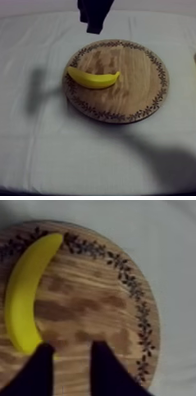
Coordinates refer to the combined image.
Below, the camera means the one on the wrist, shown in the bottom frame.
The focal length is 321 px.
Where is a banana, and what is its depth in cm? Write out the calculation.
Location: (24, 291)
Endpoints: (17, 348), (39, 237)
Size in the image = √((39 − 17)² + (348 − 237)²) = 113 px
True size ≈ 12.2 cm
Distance from the camera = focal length × true size ÷ size in the image = 321 × 12.2 ÷ 113 = 34.7 cm
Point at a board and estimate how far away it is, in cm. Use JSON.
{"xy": [87, 300], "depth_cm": 38.8}
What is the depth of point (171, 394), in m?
0.448
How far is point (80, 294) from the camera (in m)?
0.384
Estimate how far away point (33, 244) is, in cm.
33.7
